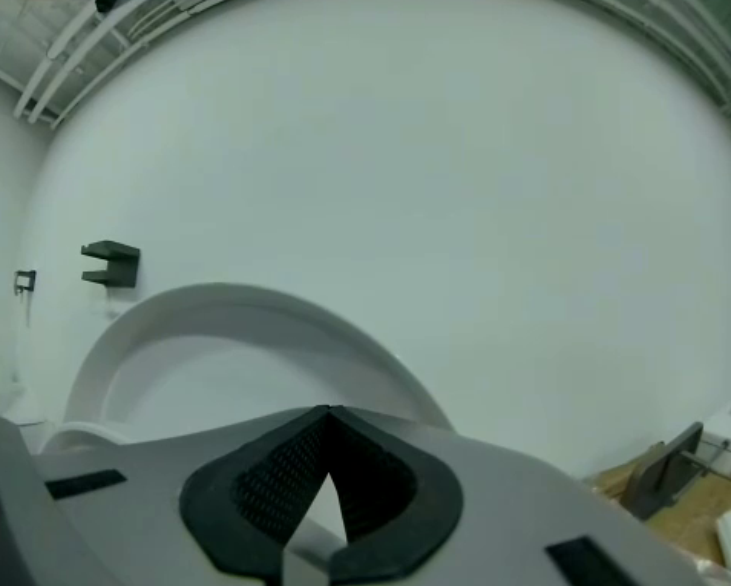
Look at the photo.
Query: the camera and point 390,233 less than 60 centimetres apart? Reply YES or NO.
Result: YES
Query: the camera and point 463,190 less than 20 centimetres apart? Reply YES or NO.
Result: NO
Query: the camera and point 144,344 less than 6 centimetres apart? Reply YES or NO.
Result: NO
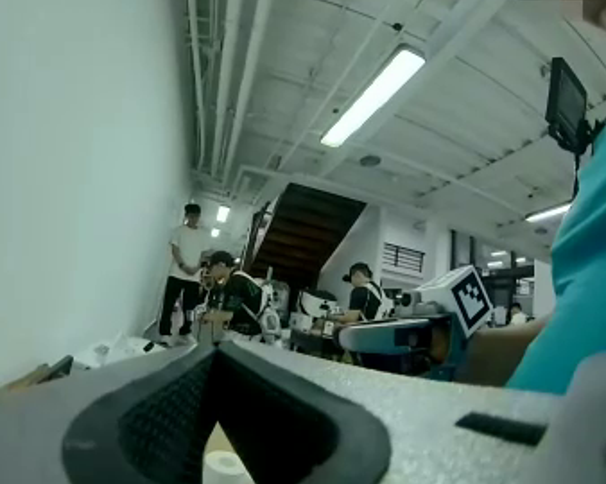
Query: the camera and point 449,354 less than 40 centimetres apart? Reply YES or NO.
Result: YES
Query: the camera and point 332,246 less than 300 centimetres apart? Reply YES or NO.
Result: NO
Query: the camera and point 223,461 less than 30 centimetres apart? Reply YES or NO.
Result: NO
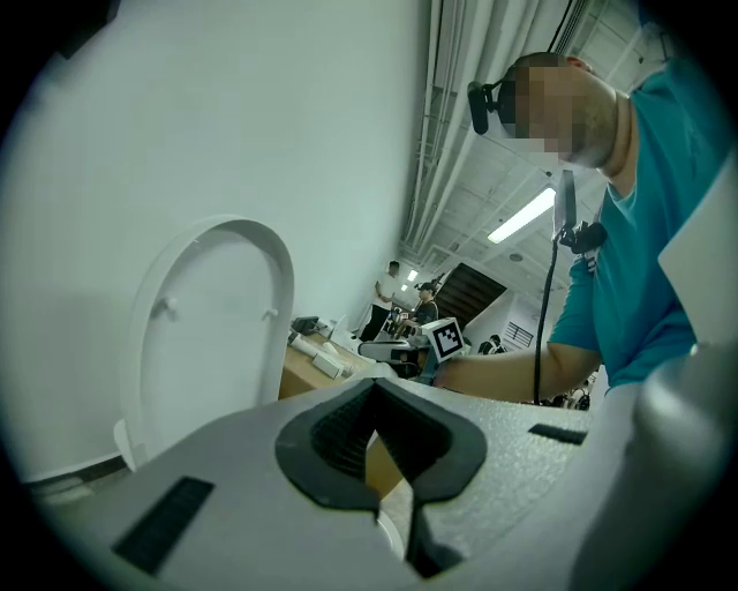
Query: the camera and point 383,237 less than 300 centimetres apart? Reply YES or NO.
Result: YES
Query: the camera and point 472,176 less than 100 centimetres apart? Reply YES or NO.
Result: NO
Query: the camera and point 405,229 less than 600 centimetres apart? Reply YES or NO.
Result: YES
